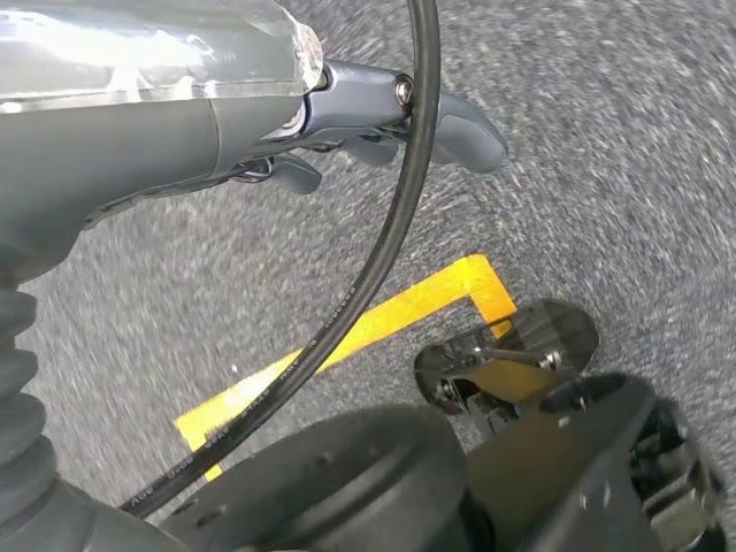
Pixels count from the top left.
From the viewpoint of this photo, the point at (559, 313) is 60.8 centimetres away.
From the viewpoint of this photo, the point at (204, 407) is 87.5 centimetres away.
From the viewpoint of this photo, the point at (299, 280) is 77.0 centimetres away.
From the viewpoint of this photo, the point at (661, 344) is 58.0 centimetres away.
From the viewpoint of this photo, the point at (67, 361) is 99.1 centimetres away.
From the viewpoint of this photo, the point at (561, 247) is 61.1 centimetres away.
